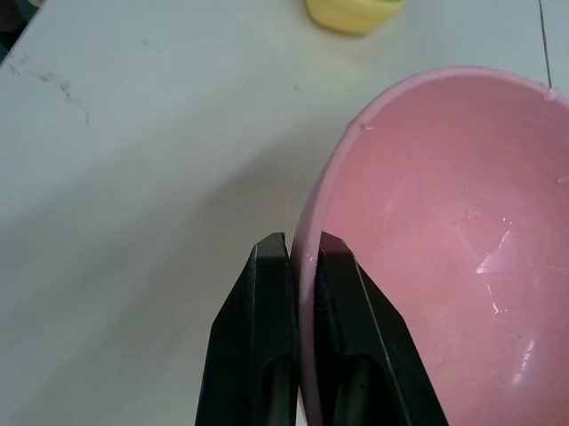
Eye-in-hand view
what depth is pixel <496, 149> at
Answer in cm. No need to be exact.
13 cm.

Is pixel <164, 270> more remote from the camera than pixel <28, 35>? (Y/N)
N.

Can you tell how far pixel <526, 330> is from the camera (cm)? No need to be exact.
15 cm.

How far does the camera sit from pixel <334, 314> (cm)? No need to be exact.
6 cm.

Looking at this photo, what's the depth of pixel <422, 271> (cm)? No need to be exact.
14 cm.

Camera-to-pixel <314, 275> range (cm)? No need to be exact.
7 cm.

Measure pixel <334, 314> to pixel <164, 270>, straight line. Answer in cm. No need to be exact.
11 cm.

